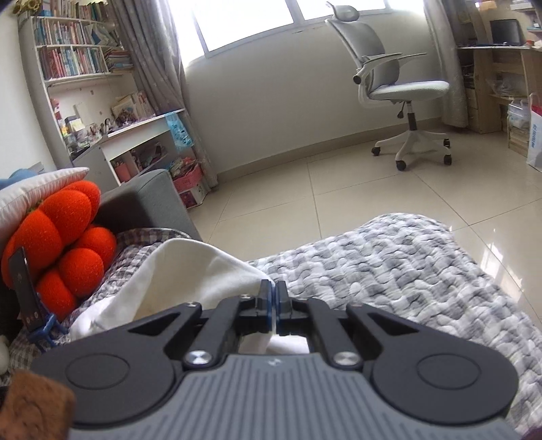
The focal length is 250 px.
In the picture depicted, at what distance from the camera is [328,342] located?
65 millimetres

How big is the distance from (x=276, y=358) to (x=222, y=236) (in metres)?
1.310

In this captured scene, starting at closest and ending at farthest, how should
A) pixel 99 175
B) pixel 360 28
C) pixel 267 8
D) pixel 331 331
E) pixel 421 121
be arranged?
pixel 331 331, pixel 99 175, pixel 360 28, pixel 267 8, pixel 421 121

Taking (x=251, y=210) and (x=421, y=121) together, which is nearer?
(x=251, y=210)

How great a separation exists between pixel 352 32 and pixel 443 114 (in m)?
1.038

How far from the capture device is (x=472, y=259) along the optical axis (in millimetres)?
224

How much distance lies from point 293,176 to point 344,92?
2.613 ft

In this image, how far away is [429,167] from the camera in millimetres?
1208

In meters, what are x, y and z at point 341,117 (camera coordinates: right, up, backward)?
(0.542, 0.840, -1.802)

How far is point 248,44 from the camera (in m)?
1.548

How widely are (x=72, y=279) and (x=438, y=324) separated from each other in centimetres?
61.1

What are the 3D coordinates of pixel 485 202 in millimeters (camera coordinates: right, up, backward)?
(929, 97, -801)

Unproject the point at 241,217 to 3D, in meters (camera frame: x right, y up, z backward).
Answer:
(-0.178, 0.043, -1.448)

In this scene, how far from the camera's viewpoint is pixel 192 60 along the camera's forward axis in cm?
161.8

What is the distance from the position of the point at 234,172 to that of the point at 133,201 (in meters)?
1.556

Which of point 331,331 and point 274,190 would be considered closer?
point 331,331

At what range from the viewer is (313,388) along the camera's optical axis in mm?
47

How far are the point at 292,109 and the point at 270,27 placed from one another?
2.334ft

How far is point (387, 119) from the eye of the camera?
176.0cm

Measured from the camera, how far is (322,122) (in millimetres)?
1837

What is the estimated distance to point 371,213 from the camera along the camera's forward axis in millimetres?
1049

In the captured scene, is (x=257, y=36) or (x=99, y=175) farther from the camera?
(x=257, y=36)

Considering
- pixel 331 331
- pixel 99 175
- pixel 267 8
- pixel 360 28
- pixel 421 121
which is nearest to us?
pixel 331 331
